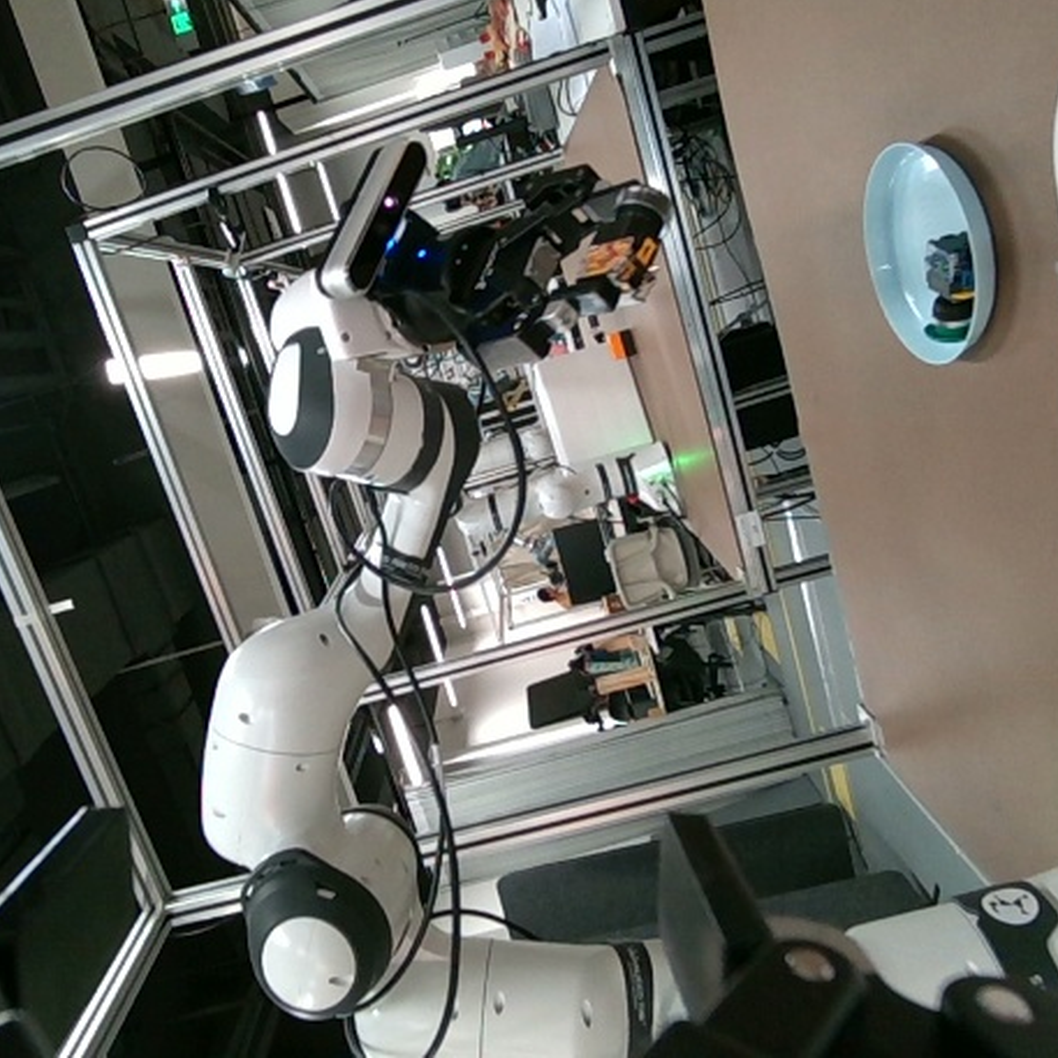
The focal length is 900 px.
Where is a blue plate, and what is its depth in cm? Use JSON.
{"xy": [908, 228], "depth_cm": 75.8}
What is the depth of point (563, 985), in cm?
64.9
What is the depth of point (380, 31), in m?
1.15
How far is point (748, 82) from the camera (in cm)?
105.6
